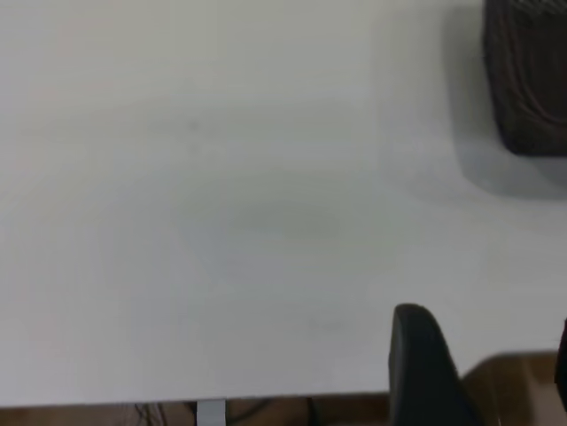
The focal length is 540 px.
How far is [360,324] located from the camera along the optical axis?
16.60 inches

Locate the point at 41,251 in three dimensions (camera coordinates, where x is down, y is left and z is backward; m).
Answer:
(0.026, 0.203, -0.447)

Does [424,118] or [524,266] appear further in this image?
[424,118]

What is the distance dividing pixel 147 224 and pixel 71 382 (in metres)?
0.13

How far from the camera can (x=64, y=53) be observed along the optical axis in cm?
51.7

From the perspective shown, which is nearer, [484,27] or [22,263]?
[22,263]

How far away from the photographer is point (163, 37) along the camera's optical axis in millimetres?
523

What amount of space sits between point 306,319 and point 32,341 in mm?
212

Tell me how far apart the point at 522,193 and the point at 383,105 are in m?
0.14

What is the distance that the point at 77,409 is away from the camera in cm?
41.2

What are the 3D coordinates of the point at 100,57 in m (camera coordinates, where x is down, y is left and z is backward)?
(-0.153, 0.178, -0.515)

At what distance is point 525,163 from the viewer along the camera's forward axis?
1.549ft

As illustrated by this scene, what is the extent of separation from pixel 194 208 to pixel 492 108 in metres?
0.28

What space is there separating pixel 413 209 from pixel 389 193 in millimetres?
24

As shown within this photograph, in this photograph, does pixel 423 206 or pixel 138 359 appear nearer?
pixel 138 359

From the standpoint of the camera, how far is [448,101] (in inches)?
19.50

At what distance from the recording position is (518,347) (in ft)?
1.36

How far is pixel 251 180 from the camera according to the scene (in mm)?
468

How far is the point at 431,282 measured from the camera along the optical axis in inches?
17.07

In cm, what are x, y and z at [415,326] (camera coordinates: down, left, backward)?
(2.2, -2.6, -11.2)

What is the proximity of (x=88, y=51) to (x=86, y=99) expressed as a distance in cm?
5.3
